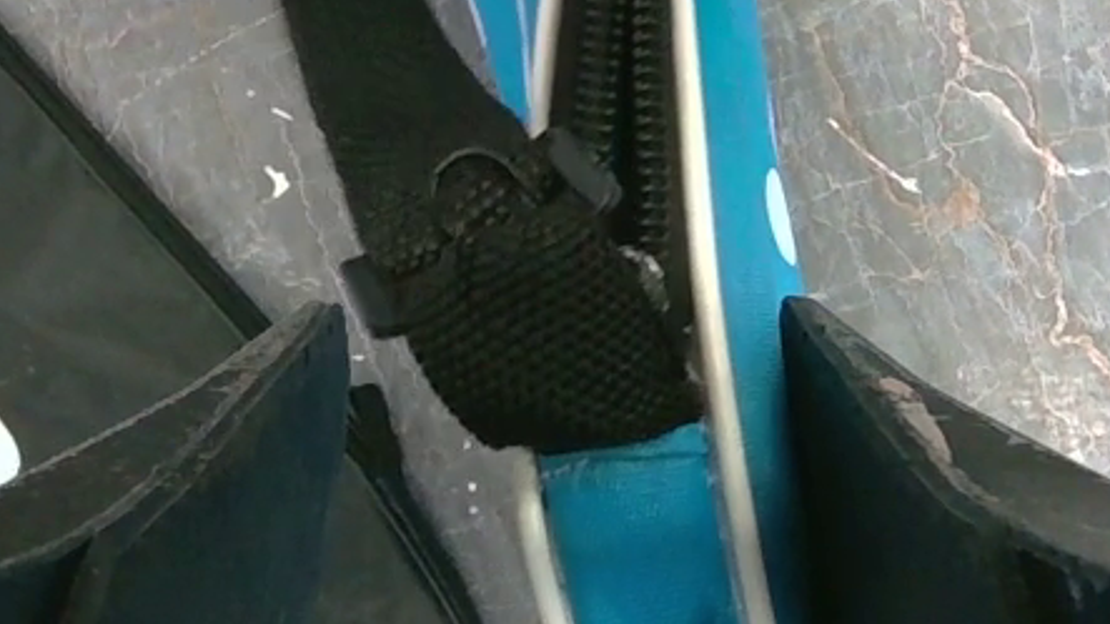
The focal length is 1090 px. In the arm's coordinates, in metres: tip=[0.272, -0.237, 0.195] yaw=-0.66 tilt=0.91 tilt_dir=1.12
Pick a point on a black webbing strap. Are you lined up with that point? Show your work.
Black webbing strap: pixel (492, 276)
Spot straight below the gripper: (559, 326)
Error right in the picture: about 0.005 m (as if seen from straight overhead; perspective puts the point's pixel left of the landing spot)
Error up in the picture: about 0.010 m
Picture right, in the arm's axes = (cos(yaw), sin(yaw)) = (cos(-0.66), sin(-0.66)) = (0.790, -0.613)
Picture up, in the arm's axes = (-sin(yaw), cos(yaw)) = (0.613, 0.790)
Move = error right * picture right + error up * picture up = 0.005 * (0.790, -0.613) + 0.010 * (0.613, 0.790) = (0.010, 0.005) m
New position = tip + move = (0.272, -0.237) + (0.010, 0.005) = (0.282, -0.232) m
Distance to move = sqrt(0.010^2 + 0.005^2) = 0.011 m
Lined up (within 0.02 m)? 0.011 < 0.02, so yes
